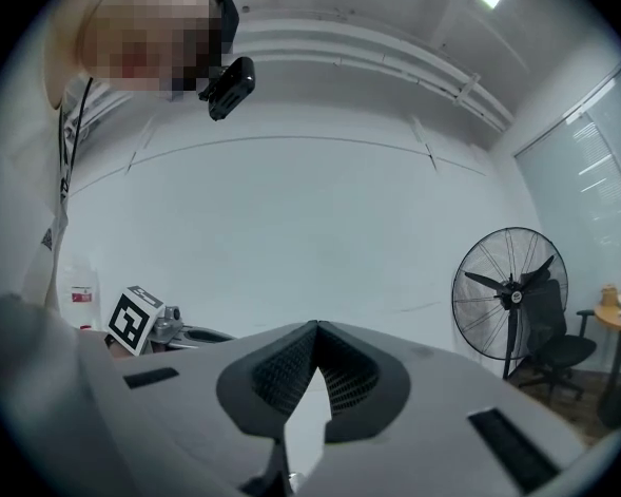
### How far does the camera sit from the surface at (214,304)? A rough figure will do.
roughly 68cm

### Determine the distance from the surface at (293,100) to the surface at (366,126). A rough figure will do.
roughly 63cm

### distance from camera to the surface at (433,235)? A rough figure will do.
roughly 84cm

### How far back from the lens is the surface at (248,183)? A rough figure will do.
roughly 83cm

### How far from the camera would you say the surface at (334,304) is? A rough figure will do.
roughly 72cm

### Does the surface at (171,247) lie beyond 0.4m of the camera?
yes

